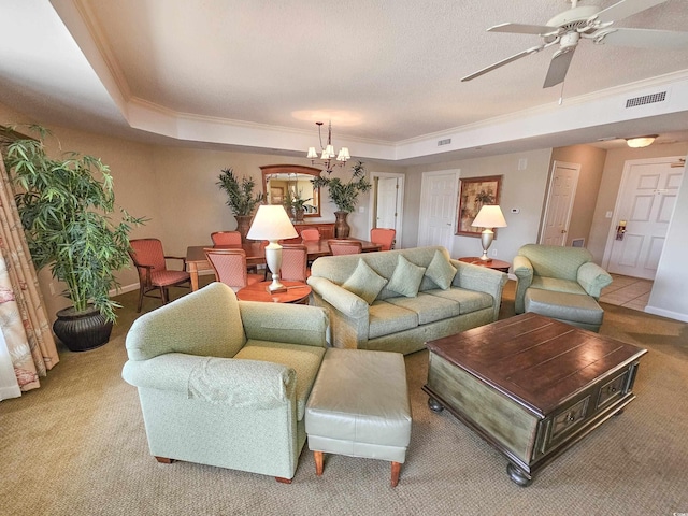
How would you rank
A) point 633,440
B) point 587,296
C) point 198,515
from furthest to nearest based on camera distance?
point 587,296 > point 633,440 > point 198,515

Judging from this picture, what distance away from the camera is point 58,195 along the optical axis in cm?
213

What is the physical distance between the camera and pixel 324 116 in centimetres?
406

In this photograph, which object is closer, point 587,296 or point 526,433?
point 526,433

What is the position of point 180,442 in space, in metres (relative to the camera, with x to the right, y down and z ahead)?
(-0.82, 0.92, 1.41)

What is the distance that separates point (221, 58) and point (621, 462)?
154 inches

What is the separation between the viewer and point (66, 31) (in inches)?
59.5

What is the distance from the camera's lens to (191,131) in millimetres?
4039

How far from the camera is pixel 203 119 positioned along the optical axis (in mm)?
4059

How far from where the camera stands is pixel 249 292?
2.49 m

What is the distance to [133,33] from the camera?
2.05m

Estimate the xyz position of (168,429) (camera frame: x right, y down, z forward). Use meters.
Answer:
(-0.87, 0.85, 1.40)

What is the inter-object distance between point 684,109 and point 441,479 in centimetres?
387

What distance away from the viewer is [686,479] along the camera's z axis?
4.74ft

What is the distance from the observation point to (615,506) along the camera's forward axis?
1321 mm

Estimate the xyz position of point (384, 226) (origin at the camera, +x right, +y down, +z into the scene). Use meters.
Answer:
(1.06, -0.84, 7.45)

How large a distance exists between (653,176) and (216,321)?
7.25m

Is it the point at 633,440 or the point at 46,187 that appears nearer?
the point at 633,440

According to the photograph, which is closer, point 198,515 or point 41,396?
point 198,515

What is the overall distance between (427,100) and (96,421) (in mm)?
4218

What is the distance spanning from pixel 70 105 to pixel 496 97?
14.4 feet

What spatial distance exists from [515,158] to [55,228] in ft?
20.2

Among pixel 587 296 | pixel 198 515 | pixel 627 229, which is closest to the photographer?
pixel 198 515
